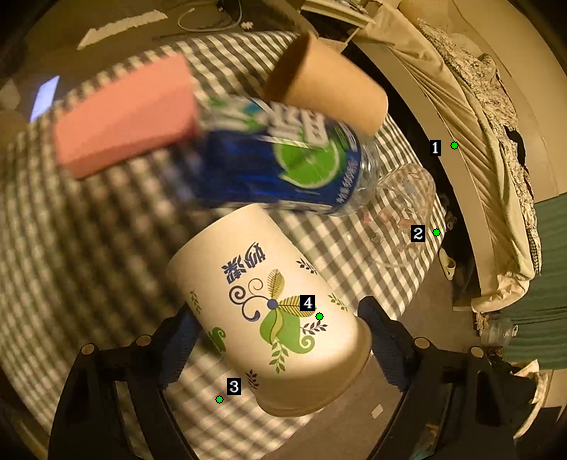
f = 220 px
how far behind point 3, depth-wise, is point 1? 0.640 metres
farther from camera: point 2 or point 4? Point 2
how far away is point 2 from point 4 0.272 metres
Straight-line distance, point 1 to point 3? 1.241 metres
